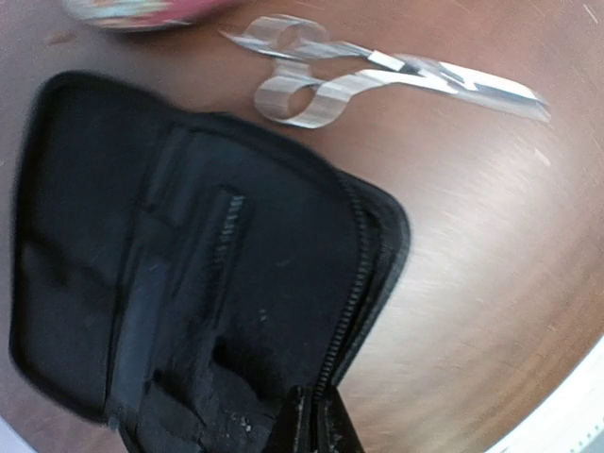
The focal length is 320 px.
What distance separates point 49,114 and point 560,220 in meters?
0.299

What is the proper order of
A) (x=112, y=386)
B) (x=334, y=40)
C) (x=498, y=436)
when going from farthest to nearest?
(x=498, y=436), (x=112, y=386), (x=334, y=40)

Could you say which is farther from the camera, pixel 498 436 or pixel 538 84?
pixel 498 436

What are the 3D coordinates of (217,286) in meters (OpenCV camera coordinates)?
(-0.042, 0.023, 0.138)

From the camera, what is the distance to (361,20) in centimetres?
12.7

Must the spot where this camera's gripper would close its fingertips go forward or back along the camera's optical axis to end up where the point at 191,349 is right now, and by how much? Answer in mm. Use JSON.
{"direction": "forward", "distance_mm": 50}

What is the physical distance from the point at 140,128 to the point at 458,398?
23.8 cm

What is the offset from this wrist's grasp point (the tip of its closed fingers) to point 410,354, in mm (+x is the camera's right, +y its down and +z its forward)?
(54, 13, 69)

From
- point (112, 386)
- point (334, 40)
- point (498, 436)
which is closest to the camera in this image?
point (334, 40)

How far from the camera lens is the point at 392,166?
14.2 centimetres

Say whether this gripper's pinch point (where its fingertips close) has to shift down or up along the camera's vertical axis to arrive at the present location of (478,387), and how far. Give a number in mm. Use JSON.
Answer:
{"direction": "down", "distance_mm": 45}

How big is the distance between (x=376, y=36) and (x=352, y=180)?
0.237ft

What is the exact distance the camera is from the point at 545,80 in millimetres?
130

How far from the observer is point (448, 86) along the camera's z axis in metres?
0.133

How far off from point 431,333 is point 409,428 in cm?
7.5

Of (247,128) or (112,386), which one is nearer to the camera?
(247,128)

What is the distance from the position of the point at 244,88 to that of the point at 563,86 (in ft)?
0.587

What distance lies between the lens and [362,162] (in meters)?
0.142

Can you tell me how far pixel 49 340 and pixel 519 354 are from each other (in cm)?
30.5

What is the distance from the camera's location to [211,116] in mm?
132

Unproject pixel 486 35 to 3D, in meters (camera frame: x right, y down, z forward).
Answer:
(0.093, -0.105, 0.126)

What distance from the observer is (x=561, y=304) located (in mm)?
157

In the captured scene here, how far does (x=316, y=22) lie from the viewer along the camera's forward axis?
5.03 inches

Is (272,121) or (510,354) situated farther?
(510,354)

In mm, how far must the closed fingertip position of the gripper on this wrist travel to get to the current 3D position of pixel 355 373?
80

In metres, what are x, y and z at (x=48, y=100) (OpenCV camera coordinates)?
(-0.147, -0.076, 0.126)

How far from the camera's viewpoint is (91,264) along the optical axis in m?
0.142
